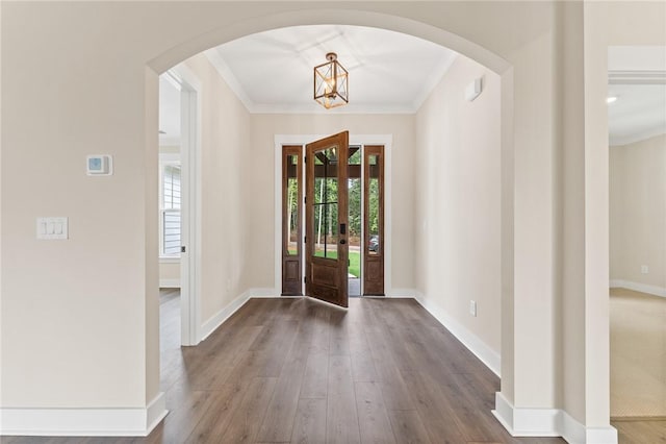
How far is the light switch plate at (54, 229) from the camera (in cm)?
186.3
